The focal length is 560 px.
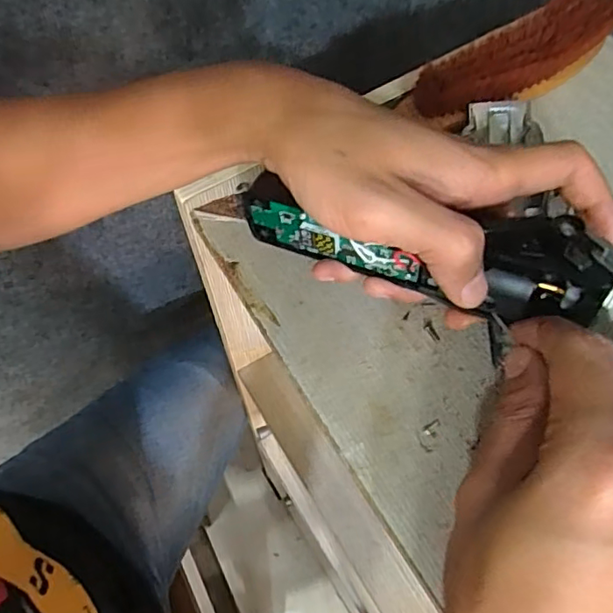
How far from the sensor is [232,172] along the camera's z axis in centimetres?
31.8

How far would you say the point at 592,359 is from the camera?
190 mm

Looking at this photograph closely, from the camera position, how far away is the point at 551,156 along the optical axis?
234mm

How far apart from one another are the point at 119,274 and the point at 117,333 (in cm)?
14.5

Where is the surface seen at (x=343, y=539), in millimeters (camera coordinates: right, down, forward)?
(32, 206, 499)

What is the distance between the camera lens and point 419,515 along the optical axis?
0.251 meters

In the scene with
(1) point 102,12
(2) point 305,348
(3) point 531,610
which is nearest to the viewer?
(3) point 531,610

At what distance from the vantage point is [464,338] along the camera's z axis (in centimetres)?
28.9

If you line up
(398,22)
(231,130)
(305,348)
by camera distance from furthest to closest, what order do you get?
(398,22)
(305,348)
(231,130)

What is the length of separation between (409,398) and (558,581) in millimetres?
121

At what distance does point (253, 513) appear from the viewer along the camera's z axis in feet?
3.555

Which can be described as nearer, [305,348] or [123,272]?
[305,348]

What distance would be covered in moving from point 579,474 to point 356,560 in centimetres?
36.9

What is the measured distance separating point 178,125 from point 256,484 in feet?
3.145

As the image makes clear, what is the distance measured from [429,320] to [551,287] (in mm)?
66

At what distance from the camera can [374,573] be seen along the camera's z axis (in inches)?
18.94

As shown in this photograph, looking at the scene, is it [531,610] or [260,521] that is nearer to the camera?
[531,610]

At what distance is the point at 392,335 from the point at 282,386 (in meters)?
0.284

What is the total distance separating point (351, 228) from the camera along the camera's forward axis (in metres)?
0.219

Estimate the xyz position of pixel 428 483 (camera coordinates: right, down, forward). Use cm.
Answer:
(5.4, 8.0, 25.8)

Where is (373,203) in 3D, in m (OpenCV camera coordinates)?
(0.024, -0.038, 0.211)

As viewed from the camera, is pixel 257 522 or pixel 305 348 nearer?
pixel 305 348

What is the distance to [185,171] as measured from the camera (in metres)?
0.283
